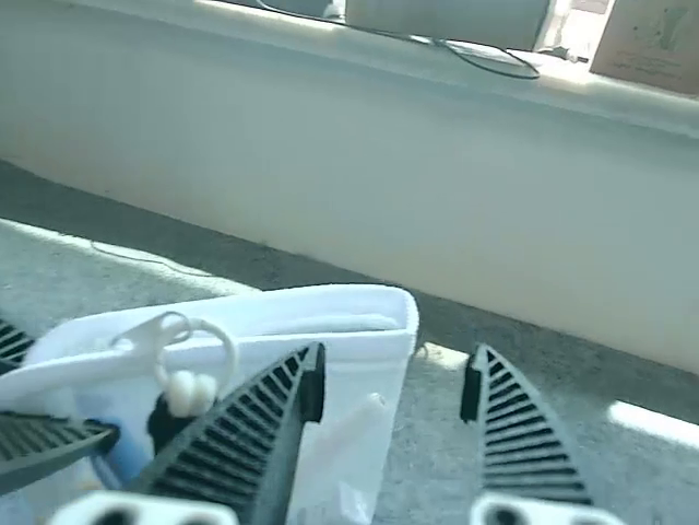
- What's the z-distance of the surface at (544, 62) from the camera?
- 43.0 centimeters
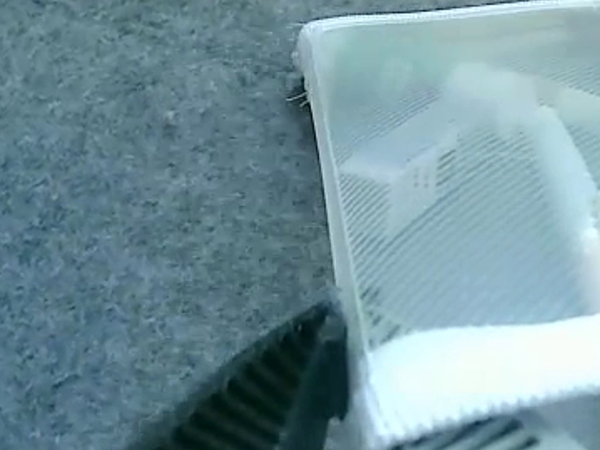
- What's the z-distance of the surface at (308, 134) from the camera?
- 27.4 centimeters
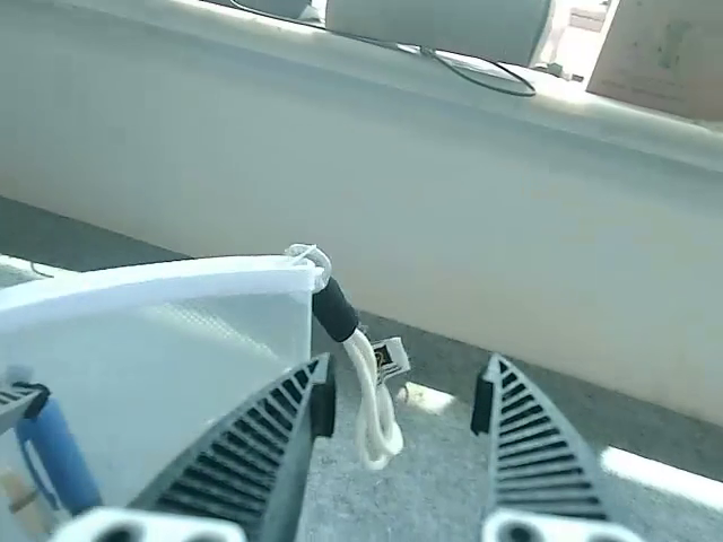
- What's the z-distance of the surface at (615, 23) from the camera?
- 41.1 centimeters
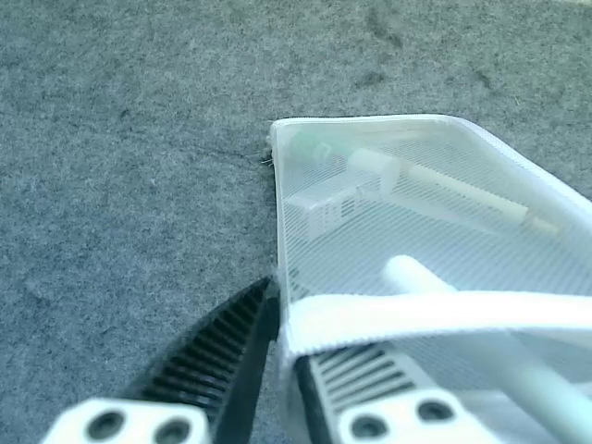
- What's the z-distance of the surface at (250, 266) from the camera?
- 26.3 centimeters
